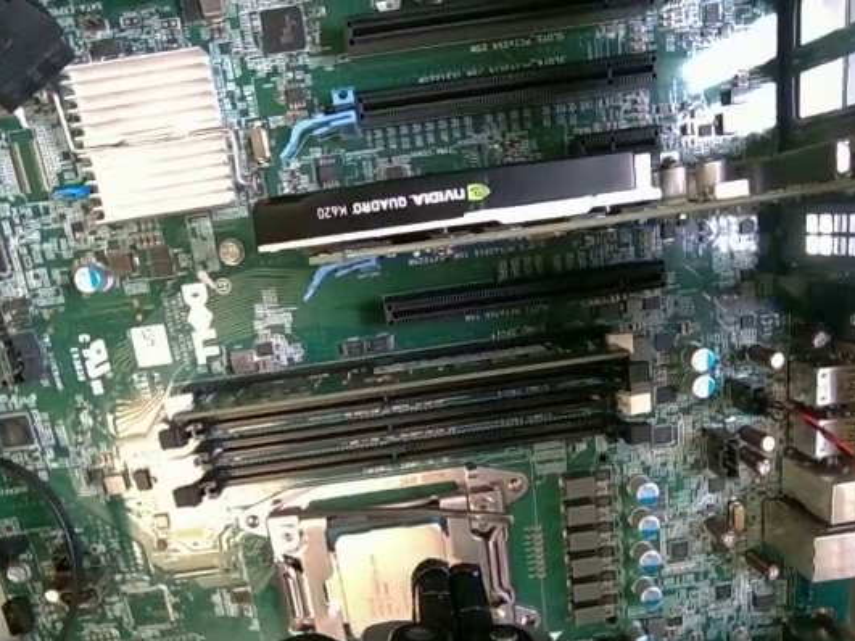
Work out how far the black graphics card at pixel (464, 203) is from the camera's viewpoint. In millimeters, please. That's 133 mm.
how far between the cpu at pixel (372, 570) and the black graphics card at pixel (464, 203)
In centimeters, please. Around 13.9 cm, point to point.
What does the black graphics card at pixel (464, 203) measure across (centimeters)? Roughly 1.3 cm.
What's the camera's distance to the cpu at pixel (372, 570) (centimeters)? Depth: 22.4 cm.
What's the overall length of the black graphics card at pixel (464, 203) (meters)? Looks like 0.085 m.
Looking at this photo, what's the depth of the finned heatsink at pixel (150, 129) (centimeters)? Roughly 18.4 cm.
